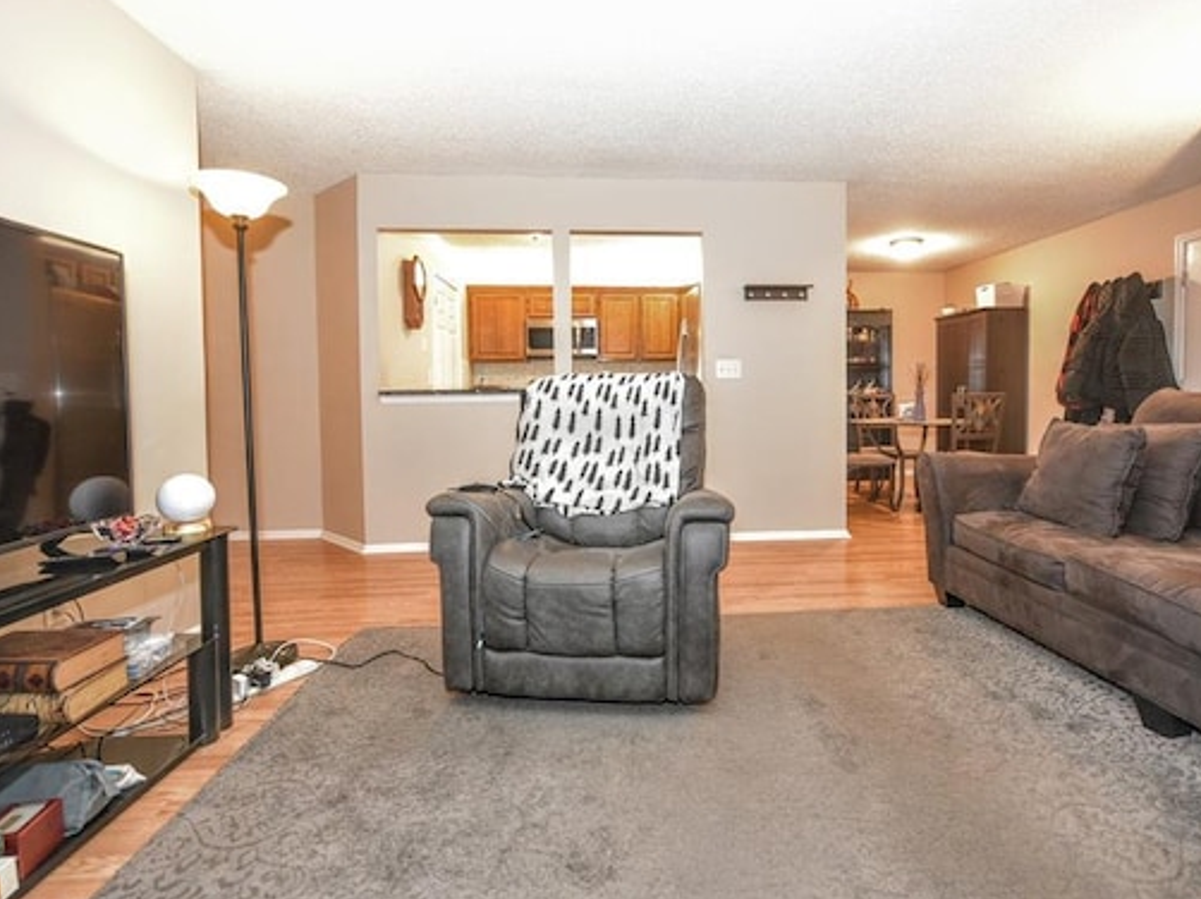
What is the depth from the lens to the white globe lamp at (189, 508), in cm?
182.8
